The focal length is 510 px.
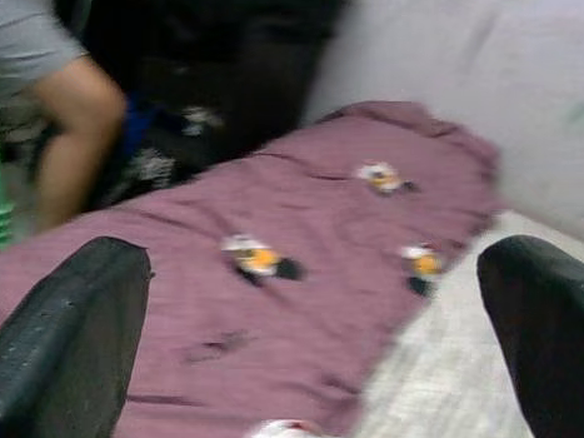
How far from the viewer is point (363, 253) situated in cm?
85.1

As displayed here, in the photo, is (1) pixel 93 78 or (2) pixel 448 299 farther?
(1) pixel 93 78

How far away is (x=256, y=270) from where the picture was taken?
74.2 cm

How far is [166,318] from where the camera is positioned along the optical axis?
2.019 ft

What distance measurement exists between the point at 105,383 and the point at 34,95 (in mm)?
1084

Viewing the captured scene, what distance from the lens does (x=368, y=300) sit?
745 mm

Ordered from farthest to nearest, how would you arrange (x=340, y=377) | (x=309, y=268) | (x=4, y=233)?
(x=4, y=233) > (x=309, y=268) > (x=340, y=377)

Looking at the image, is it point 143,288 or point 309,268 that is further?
point 309,268

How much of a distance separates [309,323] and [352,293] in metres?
0.11

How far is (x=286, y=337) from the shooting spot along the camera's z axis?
0.63m

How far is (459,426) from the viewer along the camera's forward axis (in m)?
0.60

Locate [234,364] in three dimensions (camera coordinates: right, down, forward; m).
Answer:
(-0.065, 0.164, 0.570)

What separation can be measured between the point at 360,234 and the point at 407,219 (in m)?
0.14

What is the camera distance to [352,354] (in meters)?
0.63

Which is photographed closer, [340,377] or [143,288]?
[143,288]

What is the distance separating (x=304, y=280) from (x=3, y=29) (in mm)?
739

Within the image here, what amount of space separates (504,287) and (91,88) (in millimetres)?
1064

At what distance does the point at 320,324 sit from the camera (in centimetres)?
66.8

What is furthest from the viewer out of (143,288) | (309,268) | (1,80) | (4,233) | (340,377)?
(4,233)

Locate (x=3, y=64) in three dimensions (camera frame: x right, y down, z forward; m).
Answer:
(-0.553, -0.295, 0.967)

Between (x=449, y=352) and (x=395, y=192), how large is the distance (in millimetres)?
443

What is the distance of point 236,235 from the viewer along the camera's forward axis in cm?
81.1

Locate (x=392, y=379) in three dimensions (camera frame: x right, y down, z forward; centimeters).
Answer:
(12.6, 20.2, 64.1)
